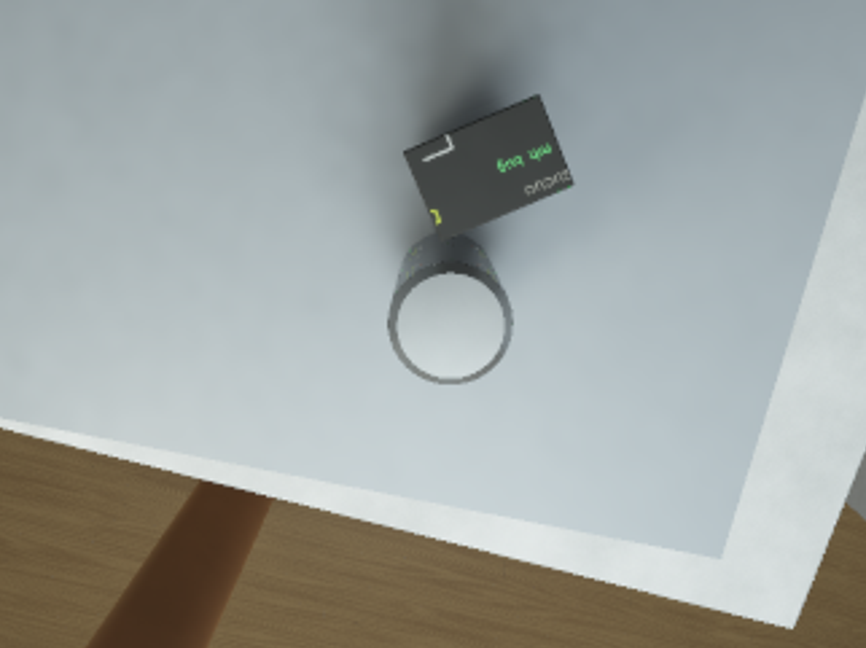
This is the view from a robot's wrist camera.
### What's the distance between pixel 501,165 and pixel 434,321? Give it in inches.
3.6

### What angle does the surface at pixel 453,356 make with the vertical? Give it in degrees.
90

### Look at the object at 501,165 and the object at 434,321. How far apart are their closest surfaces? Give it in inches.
0.6

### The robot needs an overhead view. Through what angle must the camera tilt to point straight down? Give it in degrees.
12

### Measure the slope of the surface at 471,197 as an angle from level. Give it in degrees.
0

